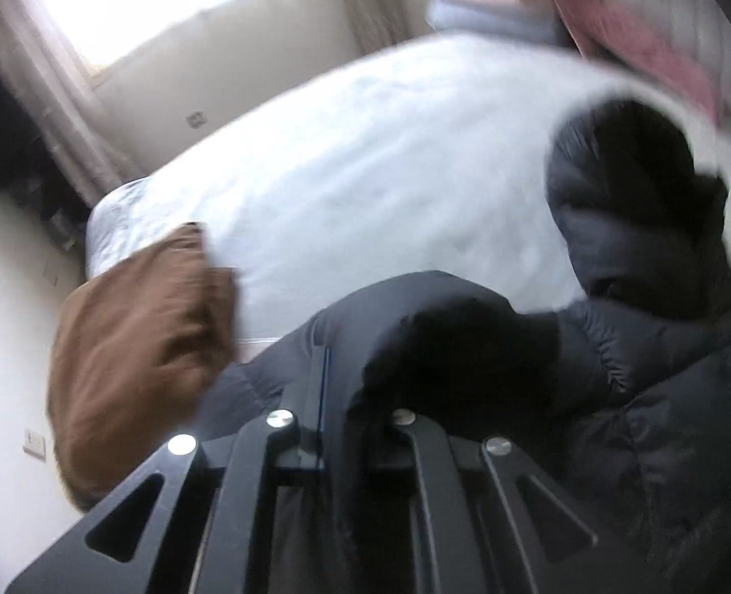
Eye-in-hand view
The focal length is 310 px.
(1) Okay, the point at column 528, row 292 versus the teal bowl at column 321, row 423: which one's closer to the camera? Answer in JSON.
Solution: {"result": null}
(2) Looking at this photo, what's the depth of the bed at column 351, row 162? In centimeters, please. Answer in JSON.
Solution: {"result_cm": 48.5}
